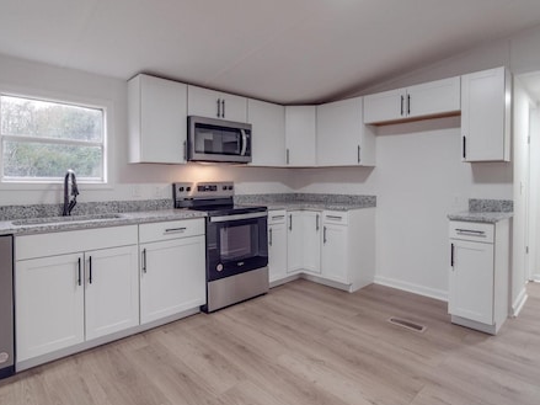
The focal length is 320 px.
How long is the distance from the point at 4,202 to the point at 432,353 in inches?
136

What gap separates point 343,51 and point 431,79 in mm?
1134

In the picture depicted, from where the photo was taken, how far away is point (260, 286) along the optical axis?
11.4 ft

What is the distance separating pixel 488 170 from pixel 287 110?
7.60 feet

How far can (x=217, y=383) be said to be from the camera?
2047 mm

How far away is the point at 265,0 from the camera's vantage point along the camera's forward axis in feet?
7.24

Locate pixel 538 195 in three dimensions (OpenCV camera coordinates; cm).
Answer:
(324, -11, 415)

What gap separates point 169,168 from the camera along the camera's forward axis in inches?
132

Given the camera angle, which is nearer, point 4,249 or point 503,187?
point 4,249

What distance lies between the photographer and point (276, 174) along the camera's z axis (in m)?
4.62

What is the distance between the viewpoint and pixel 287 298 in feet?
11.5

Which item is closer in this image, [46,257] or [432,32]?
[46,257]

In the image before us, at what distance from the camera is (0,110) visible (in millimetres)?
2302

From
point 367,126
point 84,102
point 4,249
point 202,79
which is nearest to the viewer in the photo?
point 4,249

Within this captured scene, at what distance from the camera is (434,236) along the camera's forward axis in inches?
145

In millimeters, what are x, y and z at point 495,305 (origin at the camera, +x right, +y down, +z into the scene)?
(1813, 828, 2793)

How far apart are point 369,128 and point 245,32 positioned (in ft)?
6.61

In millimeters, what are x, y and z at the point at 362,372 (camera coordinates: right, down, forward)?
(598, 1118, 2226)

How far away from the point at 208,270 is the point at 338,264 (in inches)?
61.4

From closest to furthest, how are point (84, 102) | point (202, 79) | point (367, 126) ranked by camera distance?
point (84, 102)
point (202, 79)
point (367, 126)

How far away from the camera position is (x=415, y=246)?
382 cm

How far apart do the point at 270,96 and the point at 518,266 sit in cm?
318

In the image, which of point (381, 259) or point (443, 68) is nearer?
point (443, 68)
